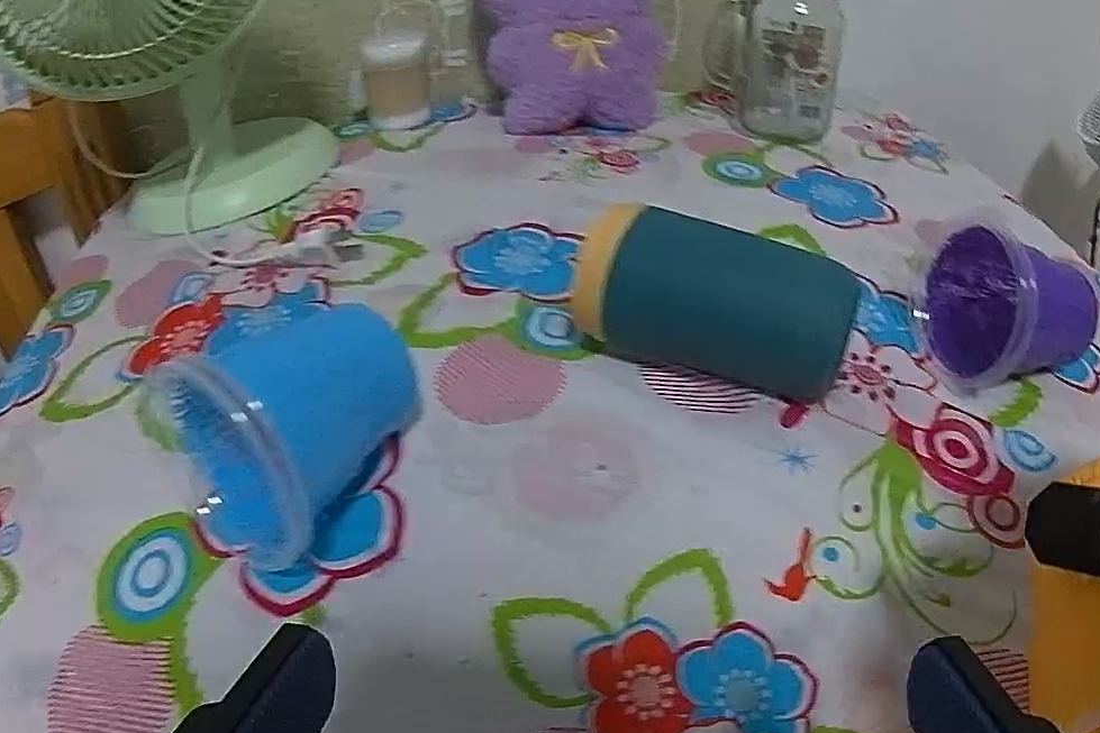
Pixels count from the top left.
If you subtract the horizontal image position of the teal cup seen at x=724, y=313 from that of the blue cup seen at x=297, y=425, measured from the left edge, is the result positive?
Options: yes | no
no
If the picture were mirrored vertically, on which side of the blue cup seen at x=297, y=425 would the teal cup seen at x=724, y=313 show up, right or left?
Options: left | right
right
